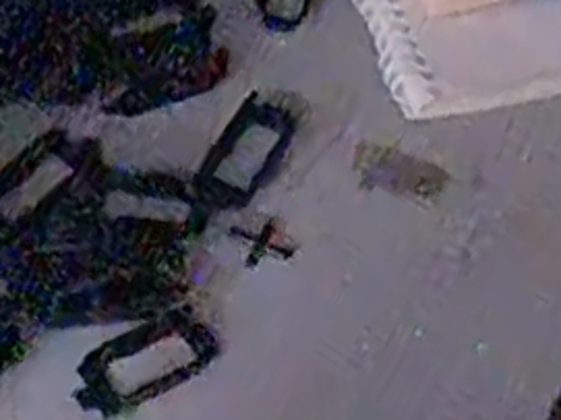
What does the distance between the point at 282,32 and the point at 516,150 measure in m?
0.105

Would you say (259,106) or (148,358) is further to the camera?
(259,106)

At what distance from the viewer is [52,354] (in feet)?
1.342

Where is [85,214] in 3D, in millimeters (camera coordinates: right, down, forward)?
(-73, 2, 433)

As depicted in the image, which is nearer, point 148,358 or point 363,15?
point 148,358

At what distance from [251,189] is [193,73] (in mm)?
59

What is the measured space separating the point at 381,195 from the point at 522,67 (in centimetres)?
8.2

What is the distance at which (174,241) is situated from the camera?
1.407 feet

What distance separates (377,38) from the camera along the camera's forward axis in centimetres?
47.9

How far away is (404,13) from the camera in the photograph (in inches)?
18.78

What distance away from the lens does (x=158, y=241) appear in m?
0.429

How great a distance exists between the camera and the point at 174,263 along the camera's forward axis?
42.6 centimetres

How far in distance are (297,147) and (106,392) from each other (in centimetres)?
12.4

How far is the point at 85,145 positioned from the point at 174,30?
6.7cm

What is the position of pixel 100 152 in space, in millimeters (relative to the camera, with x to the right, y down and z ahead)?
(-68, -22, 443)

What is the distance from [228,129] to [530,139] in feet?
0.394

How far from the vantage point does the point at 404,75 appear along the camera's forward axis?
18.42 inches

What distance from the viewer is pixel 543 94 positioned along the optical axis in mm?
478

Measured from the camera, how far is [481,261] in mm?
442

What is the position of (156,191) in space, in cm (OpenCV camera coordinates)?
(-4.6, -0.7, 43.5)

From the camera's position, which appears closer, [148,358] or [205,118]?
[148,358]
